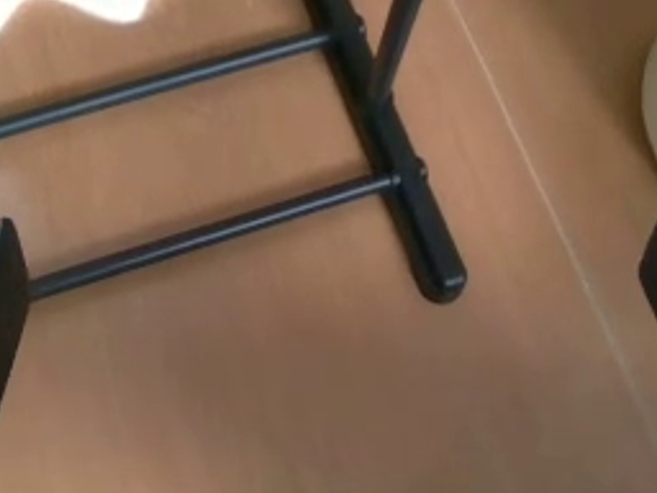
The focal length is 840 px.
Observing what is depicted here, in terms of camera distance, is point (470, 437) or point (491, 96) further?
point (491, 96)

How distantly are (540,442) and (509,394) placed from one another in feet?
0.163

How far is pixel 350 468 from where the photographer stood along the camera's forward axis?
2.384 ft

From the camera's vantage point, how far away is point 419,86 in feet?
2.818

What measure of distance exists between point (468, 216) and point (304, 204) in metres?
0.160

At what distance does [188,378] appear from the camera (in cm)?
73.7

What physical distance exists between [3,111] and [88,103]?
87 mm

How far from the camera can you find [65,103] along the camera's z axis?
79.1 centimetres

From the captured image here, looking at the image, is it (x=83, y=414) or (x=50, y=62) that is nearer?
(x=83, y=414)

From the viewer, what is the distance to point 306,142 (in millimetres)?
824

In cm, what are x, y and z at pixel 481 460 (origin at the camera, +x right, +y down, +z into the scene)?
(13.3, 18.7, 74.1)

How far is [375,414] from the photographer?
2.442ft

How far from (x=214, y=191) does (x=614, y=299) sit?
0.389 m

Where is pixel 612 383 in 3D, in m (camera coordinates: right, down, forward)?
(0.256, 0.124, 0.777)

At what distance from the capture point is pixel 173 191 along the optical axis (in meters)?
0.792

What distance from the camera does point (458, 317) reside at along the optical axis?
0.783 meters

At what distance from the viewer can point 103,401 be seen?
0.722 meters

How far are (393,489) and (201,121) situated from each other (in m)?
0.387

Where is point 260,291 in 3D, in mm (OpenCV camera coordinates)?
(-63, 40, 771)

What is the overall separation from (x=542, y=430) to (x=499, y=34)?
40.5 cm
